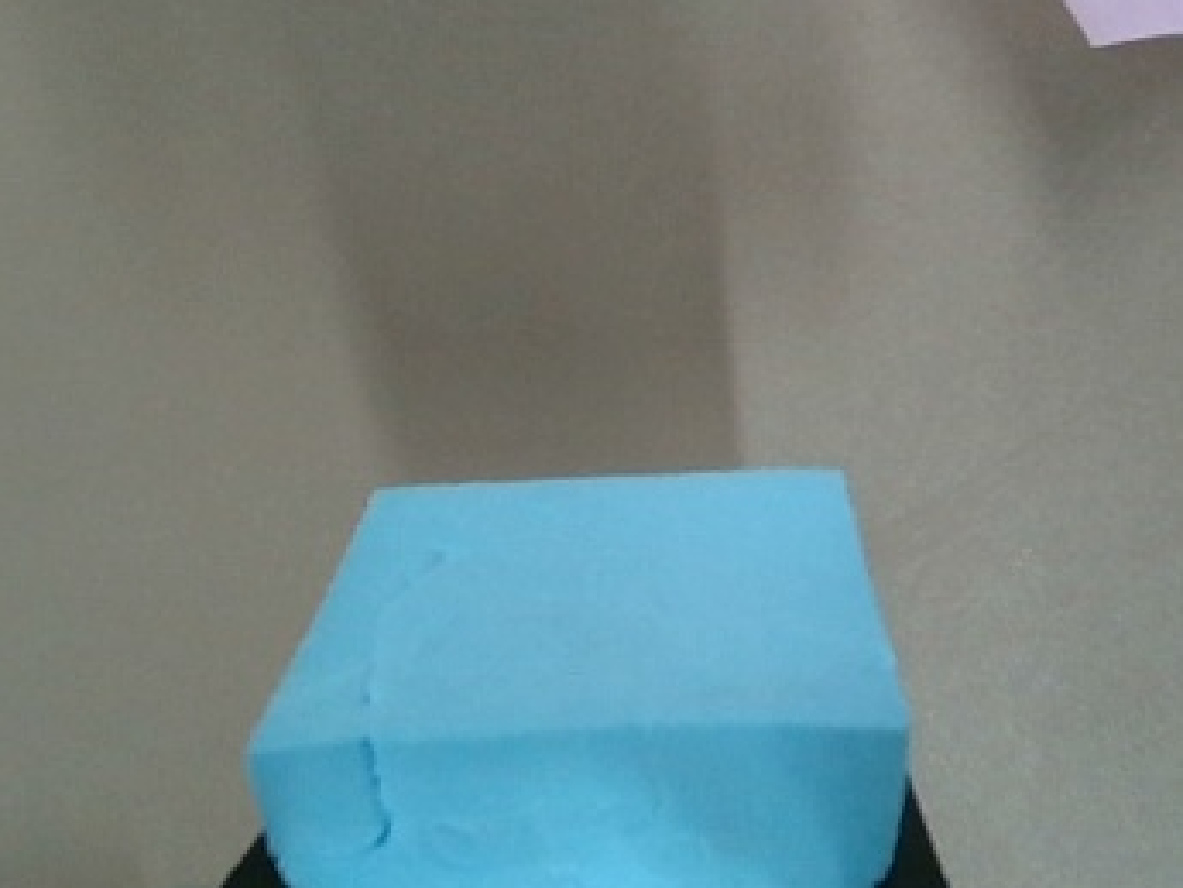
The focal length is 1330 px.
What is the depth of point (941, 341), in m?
0.248
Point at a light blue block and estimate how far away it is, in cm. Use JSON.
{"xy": [584, 735], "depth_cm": 11.5}
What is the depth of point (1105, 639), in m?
0.258
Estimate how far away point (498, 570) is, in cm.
14.2
